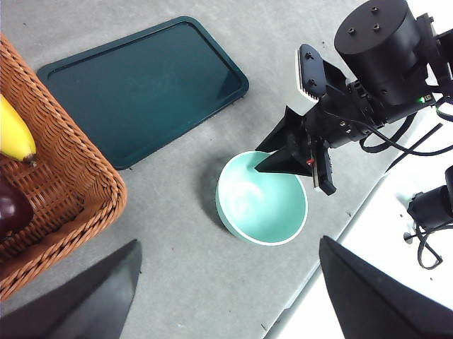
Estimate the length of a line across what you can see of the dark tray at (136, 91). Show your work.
True size ≈ 16.8 cm
Edge pixels: (118, 39), (179, 135)
Size in the image = sqrt((179 - 118)^2 + (135 - 39)^2) = 114 px
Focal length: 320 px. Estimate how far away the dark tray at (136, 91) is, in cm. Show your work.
Depth = focal length * true size / size in the image = 320 * 16.8 / 114 = 47.2 cm
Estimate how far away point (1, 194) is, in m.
0.285
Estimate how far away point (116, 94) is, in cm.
42.7
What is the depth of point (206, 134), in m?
0.458
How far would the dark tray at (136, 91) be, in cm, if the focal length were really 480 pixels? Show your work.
Depth = focal length * true size / size in the image = 480 * 16.8 / 114 = 70.7 cm
